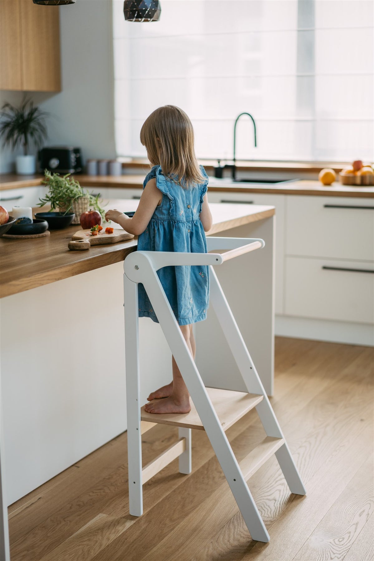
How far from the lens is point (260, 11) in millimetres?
4172

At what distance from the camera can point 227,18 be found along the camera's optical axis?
14.0ft

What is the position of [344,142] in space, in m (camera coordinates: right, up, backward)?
(1.02, 0.89, -4.12)

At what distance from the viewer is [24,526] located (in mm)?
1924

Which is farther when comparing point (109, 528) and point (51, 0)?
point (51, 0)

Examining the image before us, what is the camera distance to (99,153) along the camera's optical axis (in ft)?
15.9

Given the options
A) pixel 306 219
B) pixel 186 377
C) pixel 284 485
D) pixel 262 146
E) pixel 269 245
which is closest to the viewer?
pixel 186 377

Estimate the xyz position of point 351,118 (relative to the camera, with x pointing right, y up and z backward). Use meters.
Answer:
(1.05, 1.03, -4.07)

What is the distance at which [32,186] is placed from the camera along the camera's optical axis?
429 cm

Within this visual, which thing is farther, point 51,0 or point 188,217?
point 51,0

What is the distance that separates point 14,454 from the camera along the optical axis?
79.9 inches

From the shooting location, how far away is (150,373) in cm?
270

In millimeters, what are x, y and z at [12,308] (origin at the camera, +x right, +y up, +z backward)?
(-535, -85, -1961)

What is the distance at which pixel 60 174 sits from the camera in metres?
4.73

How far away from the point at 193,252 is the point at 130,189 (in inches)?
89.7

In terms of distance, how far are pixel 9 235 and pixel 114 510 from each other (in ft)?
3.05

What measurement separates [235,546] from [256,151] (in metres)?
3.09

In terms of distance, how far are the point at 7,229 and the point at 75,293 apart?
383mm

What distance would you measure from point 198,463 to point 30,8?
3488 mm

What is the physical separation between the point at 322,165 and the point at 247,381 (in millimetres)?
2463

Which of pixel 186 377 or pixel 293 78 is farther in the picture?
pixel 293 78

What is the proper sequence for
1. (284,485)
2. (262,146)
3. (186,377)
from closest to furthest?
(186,377), (284,485), (262,146)

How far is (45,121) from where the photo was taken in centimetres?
500
